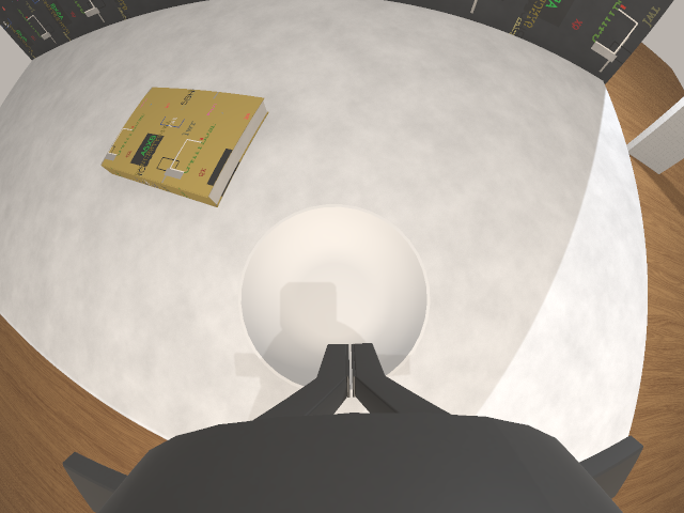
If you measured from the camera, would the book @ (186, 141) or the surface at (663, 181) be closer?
Looks like the book @ (186, 141).
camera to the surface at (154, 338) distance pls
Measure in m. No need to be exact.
Depth: 0.29 m.
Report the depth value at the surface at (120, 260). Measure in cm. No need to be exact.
Depth: 31 cm.
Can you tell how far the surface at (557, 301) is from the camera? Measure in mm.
293 mm or so.
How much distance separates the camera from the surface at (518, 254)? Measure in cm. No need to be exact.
The surface at (518, 254) sits about 31 cm away.
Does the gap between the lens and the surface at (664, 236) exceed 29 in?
yes
